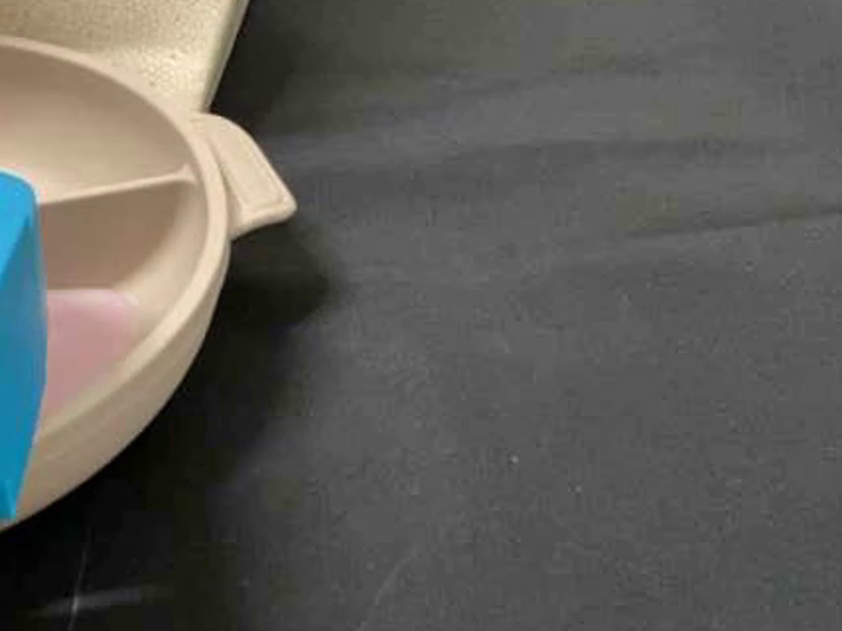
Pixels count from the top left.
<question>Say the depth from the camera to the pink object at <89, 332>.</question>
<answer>Around 22.9 cm</answer>
